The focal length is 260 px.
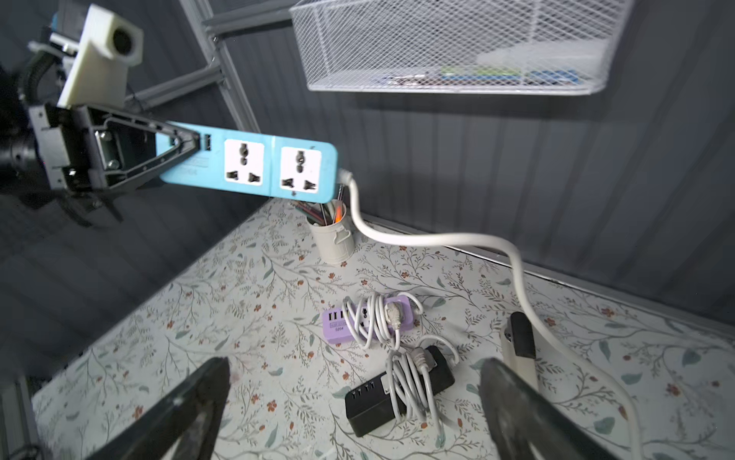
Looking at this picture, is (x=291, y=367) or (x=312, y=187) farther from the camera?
(x=291, y=367)

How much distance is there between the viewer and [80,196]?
207 millimetres

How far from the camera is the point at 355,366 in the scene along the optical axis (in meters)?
0.446

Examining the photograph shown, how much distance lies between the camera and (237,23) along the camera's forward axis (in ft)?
1.920

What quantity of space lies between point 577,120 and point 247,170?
1.421ft

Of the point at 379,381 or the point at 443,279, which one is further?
the point at 443,279

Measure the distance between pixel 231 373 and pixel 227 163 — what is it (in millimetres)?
419

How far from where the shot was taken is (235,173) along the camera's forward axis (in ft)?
0.736

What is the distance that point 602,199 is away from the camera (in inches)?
15.61

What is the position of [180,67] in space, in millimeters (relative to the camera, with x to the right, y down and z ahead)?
(-445, -374, 653)

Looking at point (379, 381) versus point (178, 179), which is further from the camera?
point (379, 381)

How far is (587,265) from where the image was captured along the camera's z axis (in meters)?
0.471

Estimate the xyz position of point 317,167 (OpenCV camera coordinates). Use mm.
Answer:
(-33, -46, 220)

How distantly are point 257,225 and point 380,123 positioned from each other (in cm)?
47.7

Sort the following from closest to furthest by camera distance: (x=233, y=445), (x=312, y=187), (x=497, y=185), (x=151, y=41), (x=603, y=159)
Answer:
(x=312, y=187) → (x=603, y=159) → (x=233, y=445) → (x=497, y=185) → (x=151, y=41)

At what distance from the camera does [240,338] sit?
52.9cm

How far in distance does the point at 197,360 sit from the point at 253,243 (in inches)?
11.93

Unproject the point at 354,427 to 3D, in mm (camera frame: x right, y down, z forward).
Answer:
(-2, 259, 354)

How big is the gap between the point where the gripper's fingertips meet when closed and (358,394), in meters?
0.342

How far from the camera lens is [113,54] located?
216mm

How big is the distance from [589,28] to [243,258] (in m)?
0.735

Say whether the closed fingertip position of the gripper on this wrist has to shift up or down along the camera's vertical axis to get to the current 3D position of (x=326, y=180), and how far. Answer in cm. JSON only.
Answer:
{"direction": "up", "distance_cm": 8.7}

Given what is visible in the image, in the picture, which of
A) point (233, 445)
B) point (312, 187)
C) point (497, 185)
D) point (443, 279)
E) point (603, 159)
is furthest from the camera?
point (443, 279)

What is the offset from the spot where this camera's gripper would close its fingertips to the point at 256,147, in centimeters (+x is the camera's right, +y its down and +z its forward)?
(-8.5, -11.3, 12.4)

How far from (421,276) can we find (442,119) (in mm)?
293

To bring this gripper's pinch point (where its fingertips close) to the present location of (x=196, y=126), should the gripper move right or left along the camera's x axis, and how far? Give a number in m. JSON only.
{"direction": "left", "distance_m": 0.136}

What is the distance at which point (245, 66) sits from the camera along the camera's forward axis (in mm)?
691
